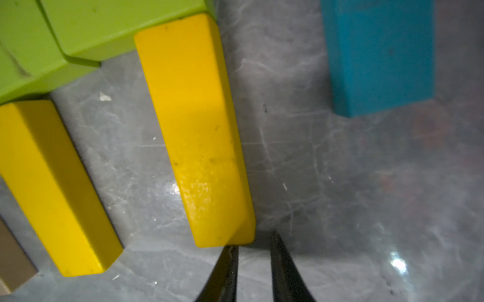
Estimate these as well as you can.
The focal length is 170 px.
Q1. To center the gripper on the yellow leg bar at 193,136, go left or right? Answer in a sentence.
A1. Compared with the jaws, the yellow leg bar at 193,136 is off to the left.

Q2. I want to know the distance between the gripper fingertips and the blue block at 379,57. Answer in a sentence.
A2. The Euclidean distance from the gripper fingertips to the blue block at 379,57 is 3.8 inches.

